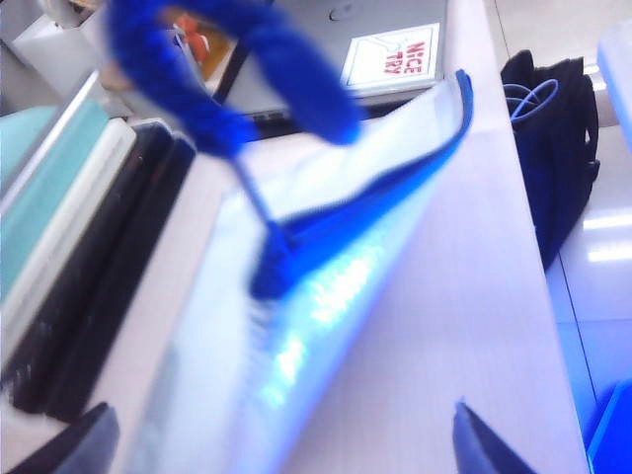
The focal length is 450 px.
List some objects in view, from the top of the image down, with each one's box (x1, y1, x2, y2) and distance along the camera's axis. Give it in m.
1. gray laptop: [226, 0, 447, 123], 0.450 m
2. orange figurine: [175, 13, 209, 64], 0.498 m
3. black bag: [501, 50, 599, 269], 0.856 m
4. teal book: [0, 101, 109, 302], 0.344 m

